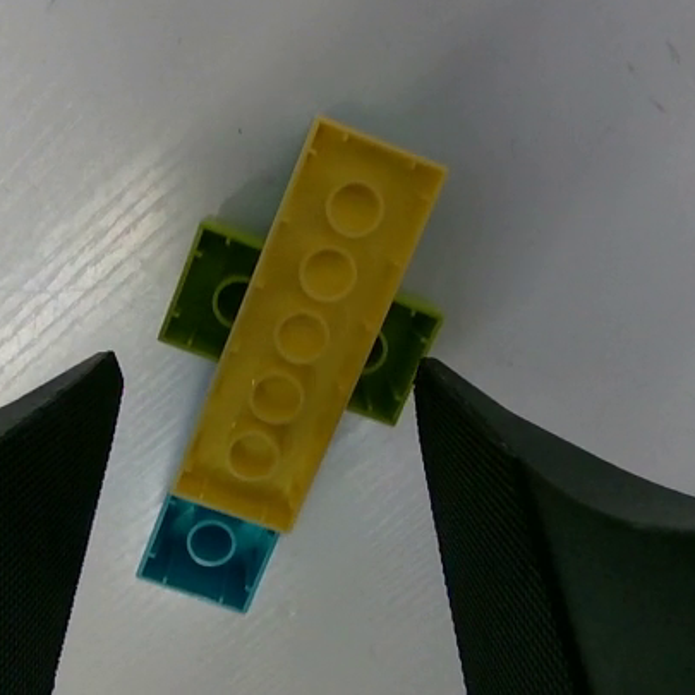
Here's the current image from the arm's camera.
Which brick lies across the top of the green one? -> The yellow brick lies across the top of the green brick.
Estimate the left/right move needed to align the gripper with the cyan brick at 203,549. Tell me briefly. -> Just about 1.6 centimetres to the left.
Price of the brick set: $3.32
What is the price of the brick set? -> $3.32
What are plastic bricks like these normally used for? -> They are normally clipped together to build toy models.
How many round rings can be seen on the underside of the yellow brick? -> Five rings
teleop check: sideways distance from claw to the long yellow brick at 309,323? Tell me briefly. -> It comes to 1.0 centimetres to the right.
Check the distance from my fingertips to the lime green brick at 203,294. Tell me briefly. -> 2.4 centimetres.
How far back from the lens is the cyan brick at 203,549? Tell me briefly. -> It's about 16.7 centimetres away.
